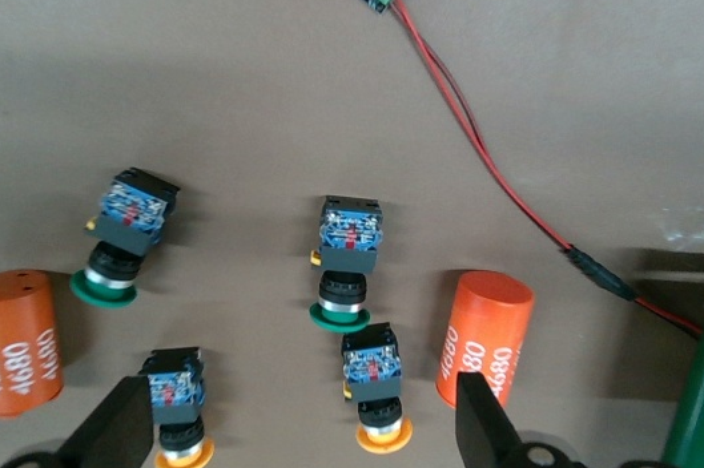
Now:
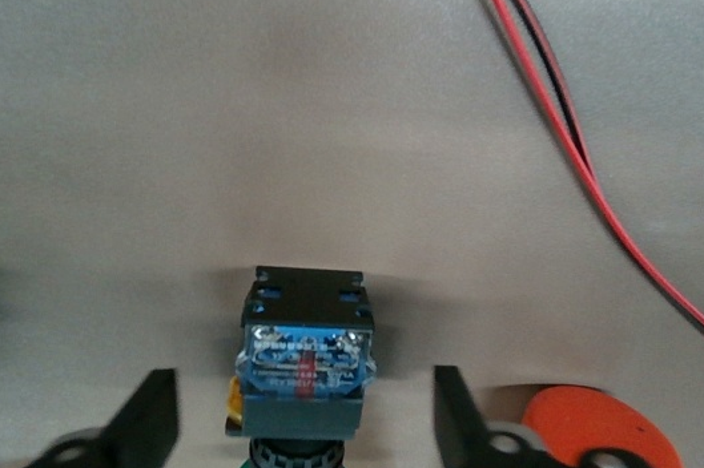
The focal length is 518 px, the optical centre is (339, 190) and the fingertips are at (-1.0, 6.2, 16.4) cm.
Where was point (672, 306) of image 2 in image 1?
[535, 224]
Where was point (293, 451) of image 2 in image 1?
[342, 280]
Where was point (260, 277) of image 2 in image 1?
[328, 198]
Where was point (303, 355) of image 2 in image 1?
[350, 226]
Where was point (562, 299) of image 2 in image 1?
[477, 219]
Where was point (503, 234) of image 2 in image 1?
[445, 183]
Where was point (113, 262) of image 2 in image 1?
[258, 191]
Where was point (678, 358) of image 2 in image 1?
[542, 255]
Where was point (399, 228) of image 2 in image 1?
[394, 177]
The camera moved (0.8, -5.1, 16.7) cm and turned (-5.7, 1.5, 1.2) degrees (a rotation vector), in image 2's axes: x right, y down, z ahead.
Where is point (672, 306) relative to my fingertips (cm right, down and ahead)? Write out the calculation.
Match in image 1: (535, 224)
Lens distortion: small
Corrected for the turn = (535, 224) rotated by (5.7, -1.5, -1.2) degrees = (520, 168)
Disparity in x = 520 − 672 = -152 px
Pixels from centre = 520 − 339 = 181 px
Depth = (focal length × move right − pixels from centre × move ahead) ÷ disparity = (518 × 0.8 − 181 × 16.7) ÷ (-152) = (414.4 − 3022.7) ÷ (-152) = -2608.3 ÷ (-152) = 17.2 cm
Right of the camera ≈ 11.2 cm
Down from the camera ≈ 3.9 cm
From the fingertips = (right, down, depth) − fingertips = (11.2, 3.9, 17.2) − (-1.0, 6.2, 16.4) = (12.2, -2.3, 0.8) cm
Between the fingers? no
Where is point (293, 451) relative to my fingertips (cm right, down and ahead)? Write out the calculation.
Match in image 1: (342, 280)
Lens distortion: small
Corrected for the turn = (342, 280) rotated by (5.7, -1.5, -1.2) degrees = (330, 228)
Disparity in y = 228 − 451 = -223 px
Pixels from centre = 228 − 190 = 38 px
Depth = (focal length × move down − pixels from centre × move ahead) ÷ disparity = (518 × (-5.1) − 38 × 16.7) ÷ (-223) = (-2641.8 − 634.6) ÷ (-223) = -3276.4 ÷ (-223) = 14.7 cm
Right of the camera = (x − centre x) × depth ÷ focal length = (293 − 339) × 14.7 ÷ 518 = -1.3 cm
Down from the camera = (y − centre y) × depth ÷ focal length = (451 − 190) × 14.7 ÷ 518 = 7.4 cm
From the fingertips = (right, down, depth) − fingertips = (-1.3, 7.4, 14.7) − (-1.0, 6.2, 16.4) = (-0.3, 1.2, -1.7) cm
Between the fingers? maybe
